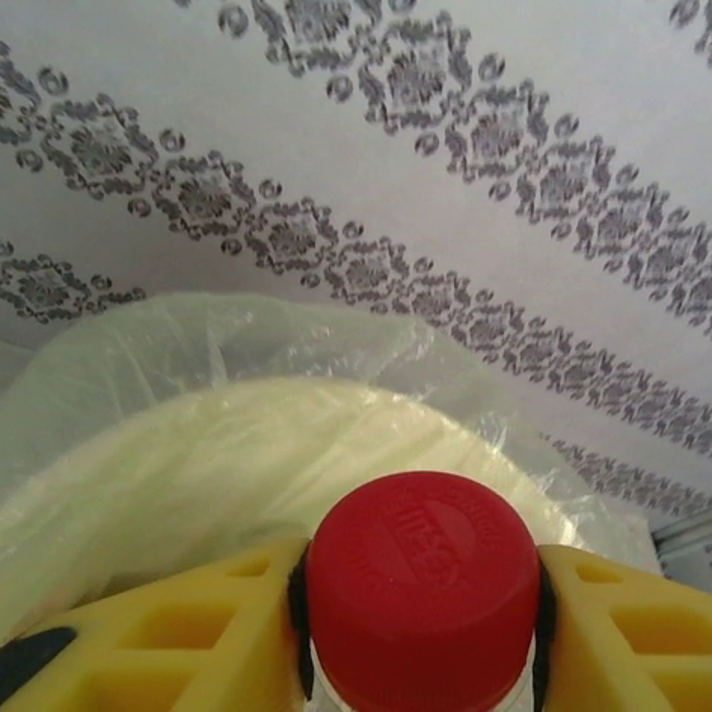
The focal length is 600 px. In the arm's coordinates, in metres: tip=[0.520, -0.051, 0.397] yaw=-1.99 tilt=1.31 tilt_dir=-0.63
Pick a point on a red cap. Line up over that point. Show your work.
Red cap: pixel (424, 567)
Where the gripper would land: (425, 571)
Gap right in the image ~ -0.011 m
Gap up in the image ~ -0.007 m
Image right, in the arm's axes = (cos(yaw), sin(yaw)) = (cos(-1.99), sin(-1.99)) = (-0.407, -0.913)
Image up, in the arm's axes = (-sin(yaw), cos(yaw)) = (0.913, -0.407)
Move = gap right * image right + gap up * image up = -0.011 * (-0.407, -0.913) + (-0.007) * (0.913, -0.407) = (-0.002, 0.013) m
Target = tip + move = (0.520, -0.051) + (-0.002, 0.013) = (0.518, -0.038) m
Length of the move = sqrt((-0.002)**2 + 0.013**2) = 0.013 m
Lined up before moving (within 0.02 m)? 0.013 < 0.02, so yes
